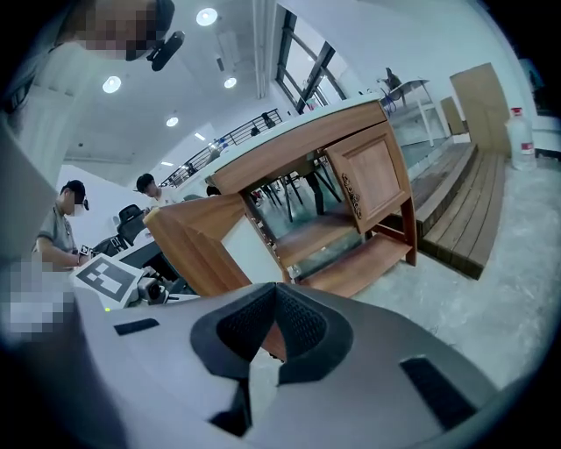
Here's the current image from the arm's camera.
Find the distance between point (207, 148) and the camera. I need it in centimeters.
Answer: Approximately 511.5 centimeters.
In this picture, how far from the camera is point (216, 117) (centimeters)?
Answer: About 468.5 centimeters from the camera.
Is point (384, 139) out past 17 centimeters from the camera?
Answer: yes
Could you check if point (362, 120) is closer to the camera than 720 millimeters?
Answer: yes
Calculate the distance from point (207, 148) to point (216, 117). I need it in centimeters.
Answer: The distance is about 150.4 centimeters.
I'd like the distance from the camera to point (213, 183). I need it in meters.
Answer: Depth: 0.305 meters.
